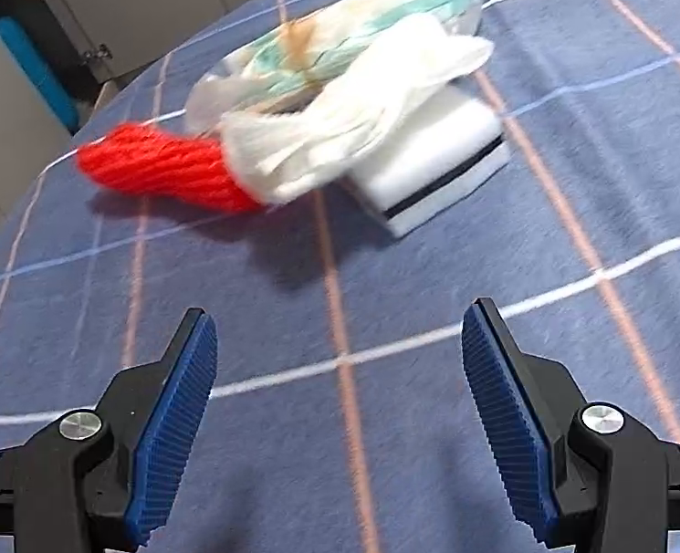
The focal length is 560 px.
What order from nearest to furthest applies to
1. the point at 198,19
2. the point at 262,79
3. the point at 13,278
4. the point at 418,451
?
the point at 418,451
the point at 262,79
the point at 13,278
the point at 198,19

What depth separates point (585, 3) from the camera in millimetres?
254

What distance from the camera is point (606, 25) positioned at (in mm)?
240

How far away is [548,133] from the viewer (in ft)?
0.713

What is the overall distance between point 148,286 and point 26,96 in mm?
1276

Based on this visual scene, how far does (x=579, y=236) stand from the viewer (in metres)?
0.185

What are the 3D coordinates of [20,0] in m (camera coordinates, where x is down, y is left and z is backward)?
(-0.841, 1.037, -1.437)

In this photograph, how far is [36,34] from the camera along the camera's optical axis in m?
1.570

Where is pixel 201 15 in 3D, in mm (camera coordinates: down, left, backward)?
(-807, 440, -1592)

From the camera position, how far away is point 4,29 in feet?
4.249

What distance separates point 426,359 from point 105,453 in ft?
0.399

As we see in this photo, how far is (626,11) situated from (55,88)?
67.09 inches

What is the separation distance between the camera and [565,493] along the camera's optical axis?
7.1 centimetres

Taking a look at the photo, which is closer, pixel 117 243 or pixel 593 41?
pixel 593 41

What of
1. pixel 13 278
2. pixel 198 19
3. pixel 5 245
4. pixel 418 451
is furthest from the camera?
pixel 198 19

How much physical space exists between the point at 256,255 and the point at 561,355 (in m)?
0.130

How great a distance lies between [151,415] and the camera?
0.084m

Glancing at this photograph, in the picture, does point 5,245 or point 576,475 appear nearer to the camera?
point 576,475

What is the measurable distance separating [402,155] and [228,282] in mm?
89

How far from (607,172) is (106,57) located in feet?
5.992

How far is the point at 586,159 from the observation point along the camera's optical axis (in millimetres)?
203

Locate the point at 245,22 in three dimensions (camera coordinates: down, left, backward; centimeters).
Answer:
(-17.5, 6.6, -36.0)

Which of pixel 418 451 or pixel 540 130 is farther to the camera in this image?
pixel 540 130
